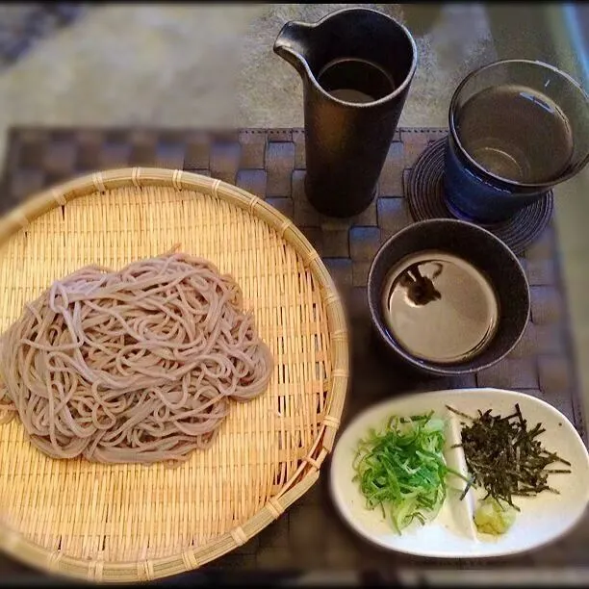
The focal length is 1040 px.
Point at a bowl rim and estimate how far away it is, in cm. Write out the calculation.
Location: (397, 347)
Edge pixels: (438, 374), (448, 218)
Span in the image = sqrt((448 - 438)^2 + (374 - 218)^2) = 156 px
True span ≈ 8.2 cm
Distance = focal length * true span / span in the image = 1040 * 8.2 / 156 = 54.7 cm
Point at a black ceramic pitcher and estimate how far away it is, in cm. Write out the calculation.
Location: (347, 100)
Edge pixels: (342, 216), (353, 8)
Span in the image = sqrt((353 - 342)^2 + (216 - 8)^2) = 208 px
True span ≈ 11.3 cm
Distance = focal length * true span / span in the image = 1040 * 11.3 / 208 = 56.5 cm
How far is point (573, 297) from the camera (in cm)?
63.6
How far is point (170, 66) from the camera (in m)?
0.847
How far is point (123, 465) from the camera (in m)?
0.561
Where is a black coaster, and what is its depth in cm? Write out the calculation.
Location: (437, 205)
Edge pixels: (406, 176), (541, 232)
Span in the image = sqrt((541 - 406)^2 + (232 - 176)^2) = 146 px
True span ≈ 8.9 cm
Distance = focal length * true span / span in the image = 1040 * 8.9 / 146 = 63.4 cm
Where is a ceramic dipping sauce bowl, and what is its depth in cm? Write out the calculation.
Location: (447, 296)
Edge pixels: (371, 264), (524, 329)
Span in the image = sqrt((524 - 371)^2 + (329 - 264)^2) = 166 px
True span ≈ 9.2 cm
Distance = focal length * true span / span in the image = 1040 * 9.2 / 166 = 57.6 cm
